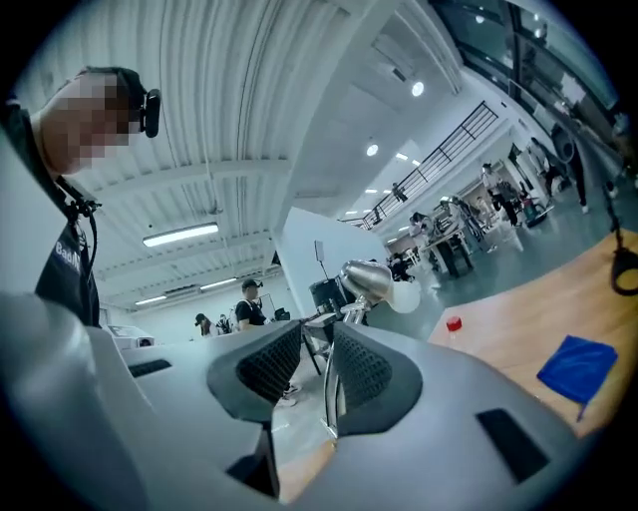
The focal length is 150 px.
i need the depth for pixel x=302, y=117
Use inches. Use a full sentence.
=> In camera coordinates, pixel x=302, y=117 has a depth of 50 in.
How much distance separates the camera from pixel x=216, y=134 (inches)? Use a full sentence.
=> Measured from the camera, pixel x=216, y=134 is 44 in away.
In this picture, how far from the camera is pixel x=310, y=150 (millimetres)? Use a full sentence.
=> Along the camera's viewing axis, pixel x=310, y=150 is 1586 mm out.
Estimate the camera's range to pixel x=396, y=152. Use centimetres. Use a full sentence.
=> The depth of pixel x=396, y=152 is 550 cm.
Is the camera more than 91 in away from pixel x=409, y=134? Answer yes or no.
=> Yes
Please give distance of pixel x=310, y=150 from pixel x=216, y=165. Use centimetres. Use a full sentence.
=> Pixel x=310, y=150 and pixel x=216, y=165 sit about 111 cm from each other.
